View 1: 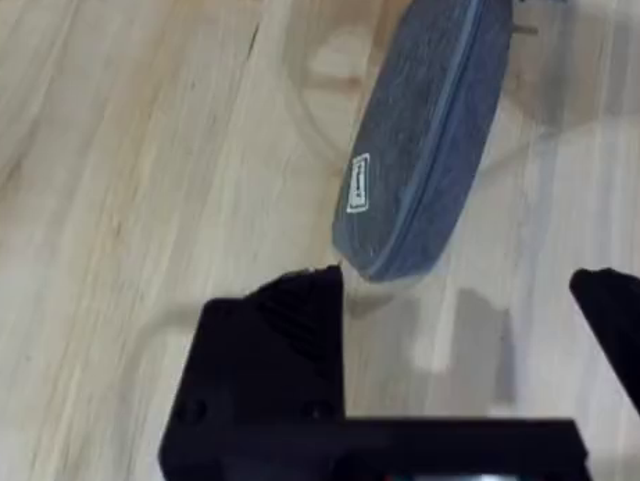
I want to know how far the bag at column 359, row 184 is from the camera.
32.9 cm.

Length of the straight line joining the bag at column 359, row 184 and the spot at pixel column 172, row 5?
21.4 cm.

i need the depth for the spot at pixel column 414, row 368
35.2 cm.

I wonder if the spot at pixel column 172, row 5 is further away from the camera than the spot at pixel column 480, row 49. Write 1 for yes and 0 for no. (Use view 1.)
1

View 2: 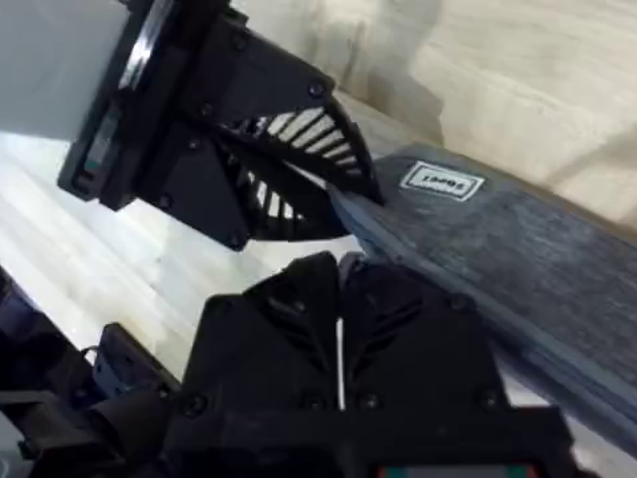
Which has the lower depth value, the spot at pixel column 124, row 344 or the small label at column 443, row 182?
The small label at column 443, row 182.

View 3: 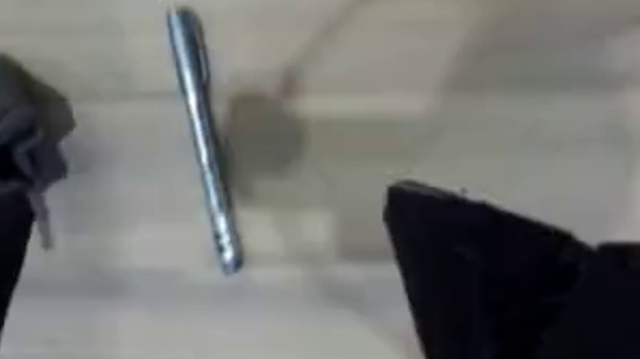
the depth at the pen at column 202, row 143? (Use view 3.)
40.1 cm.

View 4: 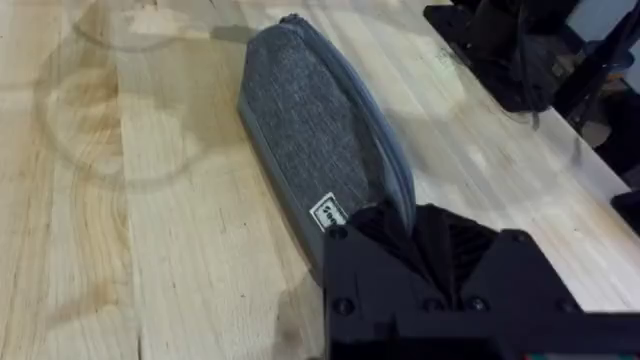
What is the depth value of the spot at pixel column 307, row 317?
23.2 cm.

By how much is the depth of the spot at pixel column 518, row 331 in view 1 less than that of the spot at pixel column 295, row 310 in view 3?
6.5 cm.

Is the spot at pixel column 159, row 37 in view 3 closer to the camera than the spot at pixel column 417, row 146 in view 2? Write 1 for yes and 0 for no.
0

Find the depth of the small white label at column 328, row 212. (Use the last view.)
21.8 cm.

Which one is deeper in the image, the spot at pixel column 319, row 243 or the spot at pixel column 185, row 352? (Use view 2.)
The spot at pixel column 185, row 352.

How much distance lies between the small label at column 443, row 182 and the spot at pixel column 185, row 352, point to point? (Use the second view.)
29.4 cm.

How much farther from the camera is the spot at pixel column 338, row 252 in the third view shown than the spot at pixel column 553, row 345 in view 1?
5.9 cm.

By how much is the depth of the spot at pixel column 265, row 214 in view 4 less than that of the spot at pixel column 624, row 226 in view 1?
10.2 cm.

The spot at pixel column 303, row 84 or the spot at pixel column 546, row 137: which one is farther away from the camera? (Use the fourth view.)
The spot at pixel column 546, row 137.

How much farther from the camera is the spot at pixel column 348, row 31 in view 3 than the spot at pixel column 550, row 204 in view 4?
6.7 cm.

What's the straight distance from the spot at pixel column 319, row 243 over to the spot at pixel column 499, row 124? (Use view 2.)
14.1 cm.

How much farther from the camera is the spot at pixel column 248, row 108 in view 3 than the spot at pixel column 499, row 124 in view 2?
14.3 cm.

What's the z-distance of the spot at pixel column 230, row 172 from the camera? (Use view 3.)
41.1 cm.

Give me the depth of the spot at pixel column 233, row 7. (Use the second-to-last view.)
39.7 cm.

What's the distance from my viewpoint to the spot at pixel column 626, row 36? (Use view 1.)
40.3 cm.

